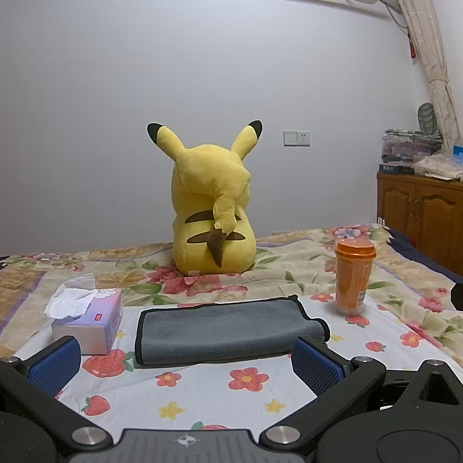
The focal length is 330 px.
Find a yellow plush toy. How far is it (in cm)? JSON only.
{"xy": [212, 205], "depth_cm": 85.6}
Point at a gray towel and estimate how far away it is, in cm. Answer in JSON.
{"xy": [225, 326], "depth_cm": 54.8}
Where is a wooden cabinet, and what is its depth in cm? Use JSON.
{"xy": [450, 222], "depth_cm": 123.5}
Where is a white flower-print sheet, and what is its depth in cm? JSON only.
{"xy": [207, 394], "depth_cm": 39.3}
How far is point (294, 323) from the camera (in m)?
0.531
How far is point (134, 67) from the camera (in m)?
1.614
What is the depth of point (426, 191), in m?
1.392
